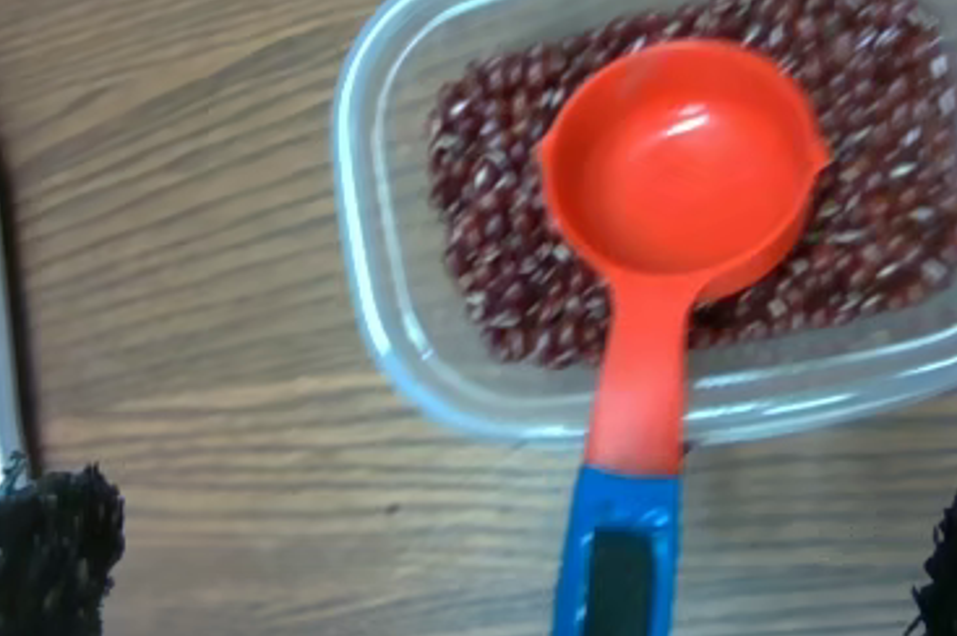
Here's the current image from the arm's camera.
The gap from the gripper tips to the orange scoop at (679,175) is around 14.2 cm.
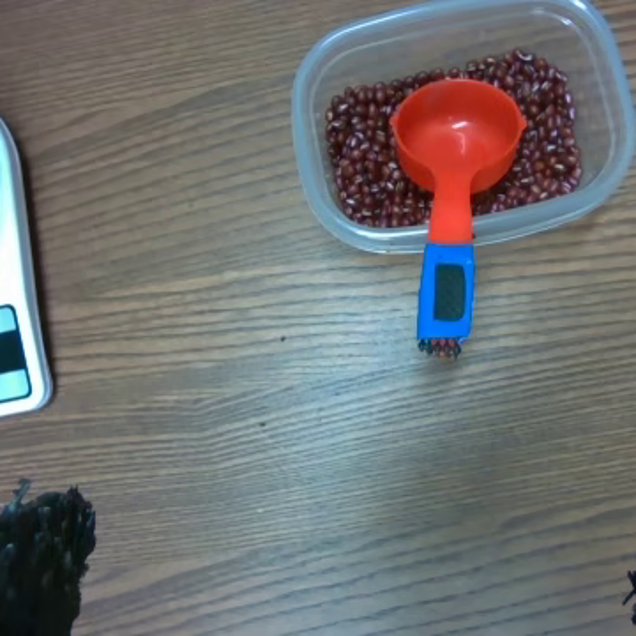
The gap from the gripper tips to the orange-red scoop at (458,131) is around 26.5 cm.
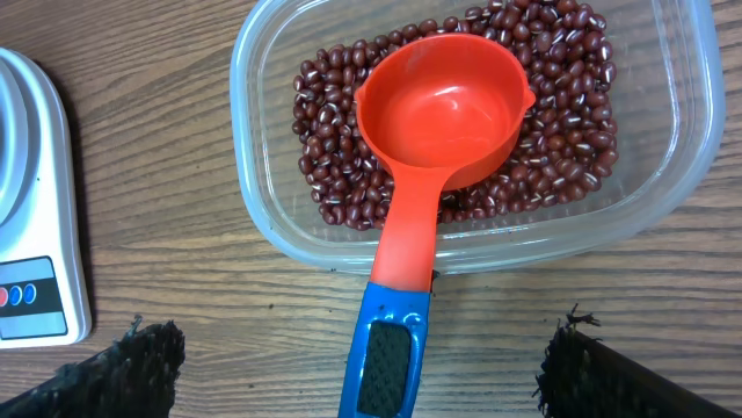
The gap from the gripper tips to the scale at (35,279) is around 27.8 cm.
